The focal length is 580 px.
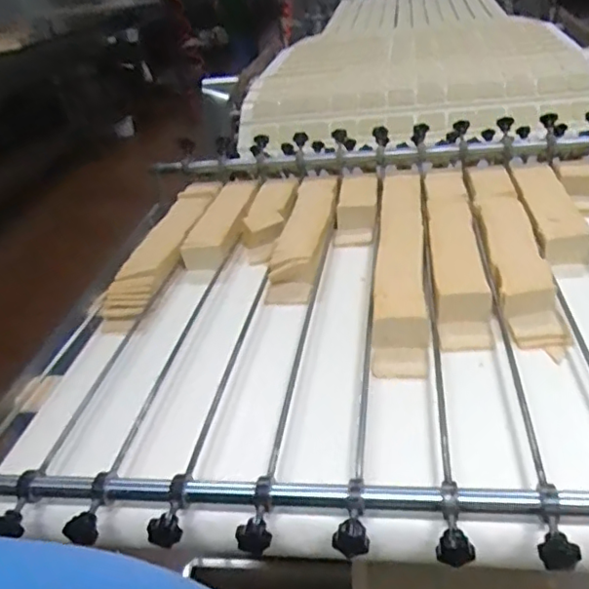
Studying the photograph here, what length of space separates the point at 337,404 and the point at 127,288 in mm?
444

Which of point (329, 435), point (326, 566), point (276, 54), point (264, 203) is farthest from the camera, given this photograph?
point (276, 54)

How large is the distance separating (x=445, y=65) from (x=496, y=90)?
17.6 cm

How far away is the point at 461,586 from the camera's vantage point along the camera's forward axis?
1305 mm

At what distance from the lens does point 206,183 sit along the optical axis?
4.578 ft

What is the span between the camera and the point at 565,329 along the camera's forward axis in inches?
31.51

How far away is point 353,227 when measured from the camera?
1.159m

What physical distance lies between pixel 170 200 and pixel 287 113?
2.147 feet

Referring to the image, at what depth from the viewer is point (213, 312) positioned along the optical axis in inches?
38.05

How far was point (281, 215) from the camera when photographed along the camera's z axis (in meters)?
1.180

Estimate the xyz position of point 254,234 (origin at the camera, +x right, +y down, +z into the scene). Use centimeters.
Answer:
(-8.1, -12.0, 116.1)

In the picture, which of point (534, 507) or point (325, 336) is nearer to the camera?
point (534, 507)

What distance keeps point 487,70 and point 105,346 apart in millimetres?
1409

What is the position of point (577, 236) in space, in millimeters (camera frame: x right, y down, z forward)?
(463, -95, 936)

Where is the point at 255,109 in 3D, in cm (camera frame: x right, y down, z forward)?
(-12.9, -60.5, 189.9)

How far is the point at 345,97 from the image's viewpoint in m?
1.821

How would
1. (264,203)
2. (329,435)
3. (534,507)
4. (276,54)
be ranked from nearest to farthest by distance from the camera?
1. (534,507)
2. (329,435)
3. (264,203)
4. (276,54)

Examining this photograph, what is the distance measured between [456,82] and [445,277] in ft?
3.498

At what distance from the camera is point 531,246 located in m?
0.926

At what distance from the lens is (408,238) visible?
1.005m

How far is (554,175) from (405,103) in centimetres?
69.0

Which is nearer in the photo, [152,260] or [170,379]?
[170,379]
